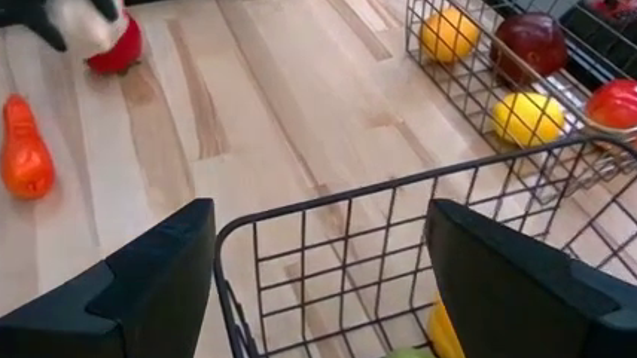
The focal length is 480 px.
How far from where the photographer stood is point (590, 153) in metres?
0.499

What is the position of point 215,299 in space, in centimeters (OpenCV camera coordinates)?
(-7.7, 8.9, 36.4)

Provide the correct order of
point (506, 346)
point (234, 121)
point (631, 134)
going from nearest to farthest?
1. point (506, 346)
2. point (631, 134)
3. point (234, 121)

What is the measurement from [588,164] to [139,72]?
46.9 cm

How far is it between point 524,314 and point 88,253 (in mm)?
369

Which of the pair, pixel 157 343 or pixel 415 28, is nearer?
pixel 157 343

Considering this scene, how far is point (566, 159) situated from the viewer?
0.487 m

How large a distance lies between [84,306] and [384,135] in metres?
0.439

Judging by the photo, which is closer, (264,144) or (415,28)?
(264,144)

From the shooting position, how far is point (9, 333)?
0.038 metres

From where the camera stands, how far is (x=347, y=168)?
0.455m

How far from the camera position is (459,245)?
9.5 cm

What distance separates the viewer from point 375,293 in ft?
1.252

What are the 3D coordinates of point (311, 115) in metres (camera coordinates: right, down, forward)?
(-0.008, -0.066, 0.495)

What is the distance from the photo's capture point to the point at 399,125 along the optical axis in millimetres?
497

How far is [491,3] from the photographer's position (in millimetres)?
654

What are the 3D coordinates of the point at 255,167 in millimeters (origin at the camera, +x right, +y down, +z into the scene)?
(-59, -11, 446)

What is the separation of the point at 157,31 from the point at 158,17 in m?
0.033

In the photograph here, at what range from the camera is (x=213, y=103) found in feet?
1.618

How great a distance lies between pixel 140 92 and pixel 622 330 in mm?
499

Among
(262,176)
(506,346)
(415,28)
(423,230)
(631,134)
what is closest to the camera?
(506,346)

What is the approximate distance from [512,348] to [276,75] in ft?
1.565

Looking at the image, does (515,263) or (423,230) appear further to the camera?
(423,230)
